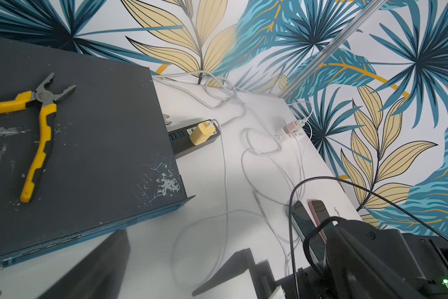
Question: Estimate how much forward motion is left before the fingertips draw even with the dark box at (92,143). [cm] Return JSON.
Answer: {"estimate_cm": 19.8}

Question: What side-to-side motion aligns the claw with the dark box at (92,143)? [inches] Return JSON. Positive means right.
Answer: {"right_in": -8.0}

